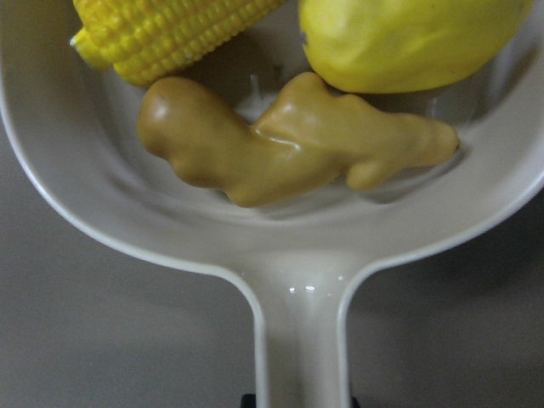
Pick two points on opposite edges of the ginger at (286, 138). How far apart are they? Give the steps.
Real size ≈ 13.2 cm
Edge pixels: (142, 144), (456, 132)
Size in pixels = √((456 − 142)² + (144 − 132)²) = 314 px
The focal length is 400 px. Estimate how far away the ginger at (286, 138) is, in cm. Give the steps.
Distance from the camera = focal length × real size ÷ size in pixels = 400 × 13.2 ÷ 314 = 16.8 cm
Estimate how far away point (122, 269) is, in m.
0.206
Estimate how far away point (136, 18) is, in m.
0.145
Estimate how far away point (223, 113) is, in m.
0.161
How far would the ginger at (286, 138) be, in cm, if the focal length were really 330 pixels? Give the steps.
Distance from the camera = focal length × real size ÷ size in pixels = 330 × 13.2 ÷ 314 = 13.9 cm
